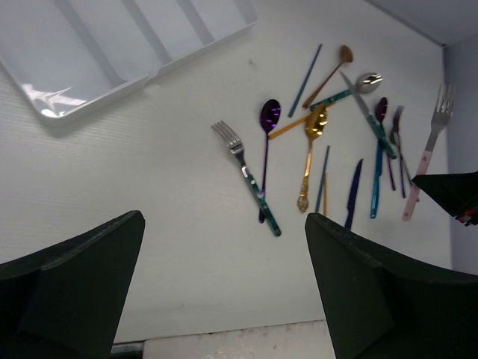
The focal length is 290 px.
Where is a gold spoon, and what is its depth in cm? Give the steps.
Pixel: (316, 123)
Edge pixels: (297, 204), (321, 105)
Apparent size = √((321 − 297)² + (204 − 105)²) = 102 px
Physical size ≈ 18.4 cm
Depth = focal length × physical size ÷ apparent size = 290 × 18.4 ÷ 102 = 52.3 cm
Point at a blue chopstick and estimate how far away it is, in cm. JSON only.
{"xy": [297, 99], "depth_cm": 53.8}
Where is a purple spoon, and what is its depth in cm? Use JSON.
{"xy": [271, 110], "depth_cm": 48.2}
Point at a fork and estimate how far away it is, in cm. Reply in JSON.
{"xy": [234, 145], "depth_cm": 46.0}
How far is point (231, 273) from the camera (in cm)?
44.8
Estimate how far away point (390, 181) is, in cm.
64.4
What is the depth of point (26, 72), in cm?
34.3
